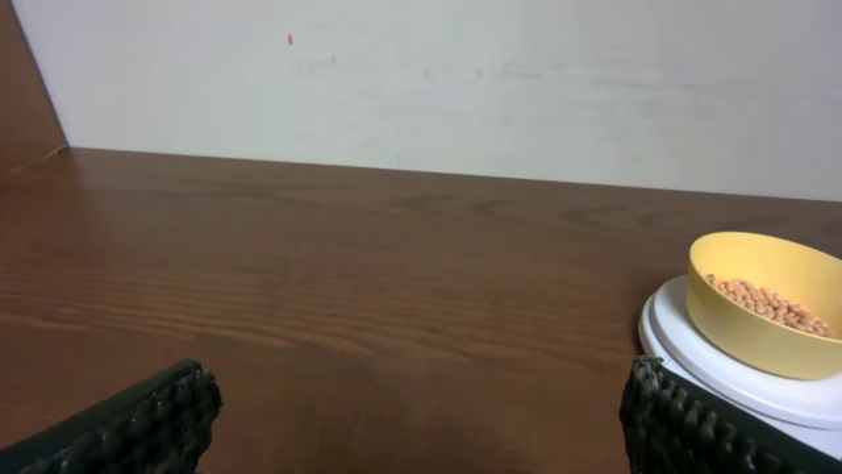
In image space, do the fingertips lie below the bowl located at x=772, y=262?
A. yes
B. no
A
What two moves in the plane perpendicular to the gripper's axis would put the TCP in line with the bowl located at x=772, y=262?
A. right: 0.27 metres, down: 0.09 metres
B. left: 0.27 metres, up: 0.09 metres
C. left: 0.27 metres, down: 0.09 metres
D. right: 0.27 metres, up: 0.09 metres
A
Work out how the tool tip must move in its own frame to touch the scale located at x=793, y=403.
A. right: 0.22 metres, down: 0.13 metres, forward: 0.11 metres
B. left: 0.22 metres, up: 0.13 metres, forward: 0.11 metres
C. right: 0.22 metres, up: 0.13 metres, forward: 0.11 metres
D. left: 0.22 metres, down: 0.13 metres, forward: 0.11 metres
A
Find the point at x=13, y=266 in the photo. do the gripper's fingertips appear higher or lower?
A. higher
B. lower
B
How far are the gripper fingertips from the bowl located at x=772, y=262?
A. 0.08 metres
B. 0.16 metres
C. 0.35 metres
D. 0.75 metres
C
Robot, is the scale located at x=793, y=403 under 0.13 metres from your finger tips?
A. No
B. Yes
A
